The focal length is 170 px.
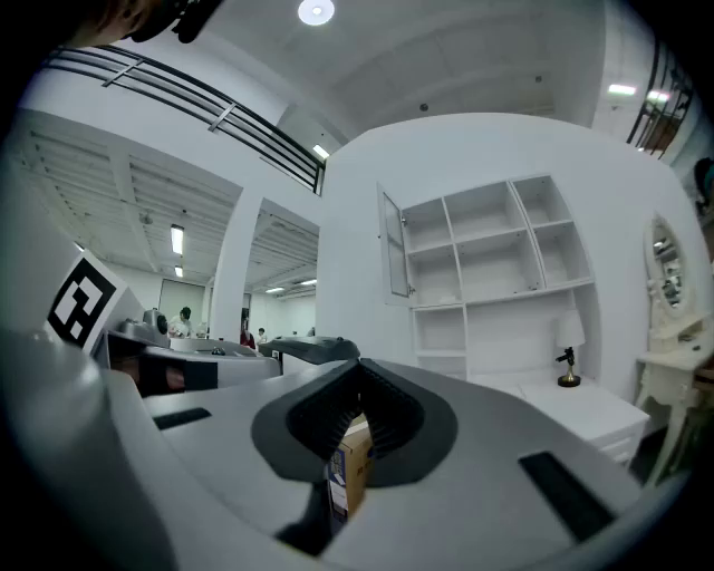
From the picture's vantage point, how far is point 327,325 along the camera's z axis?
1668mm

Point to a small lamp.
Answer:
(569, 365)

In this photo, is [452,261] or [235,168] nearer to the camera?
[452,261]

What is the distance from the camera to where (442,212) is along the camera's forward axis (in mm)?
1052

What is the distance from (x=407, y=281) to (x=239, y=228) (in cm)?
149.6

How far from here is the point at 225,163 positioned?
119.4cm

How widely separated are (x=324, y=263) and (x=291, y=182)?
115.0 cm

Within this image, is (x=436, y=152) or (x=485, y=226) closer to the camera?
(x=485, y=226)

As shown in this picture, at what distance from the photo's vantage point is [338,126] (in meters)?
2.97

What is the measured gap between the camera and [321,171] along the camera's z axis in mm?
2550

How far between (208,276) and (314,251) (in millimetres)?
3806

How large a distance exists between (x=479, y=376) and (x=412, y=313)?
59.7 centimetres

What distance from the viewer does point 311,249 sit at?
3359 mm

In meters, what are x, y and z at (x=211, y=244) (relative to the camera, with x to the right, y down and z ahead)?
(-3.068, -0.770, 2.820)

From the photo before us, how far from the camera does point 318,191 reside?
7.926 ft

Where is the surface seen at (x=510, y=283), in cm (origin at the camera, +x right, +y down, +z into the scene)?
(91.0, 1.3, 81.1)

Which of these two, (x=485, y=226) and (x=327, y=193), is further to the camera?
(x=327, y=193)

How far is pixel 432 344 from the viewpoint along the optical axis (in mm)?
1022
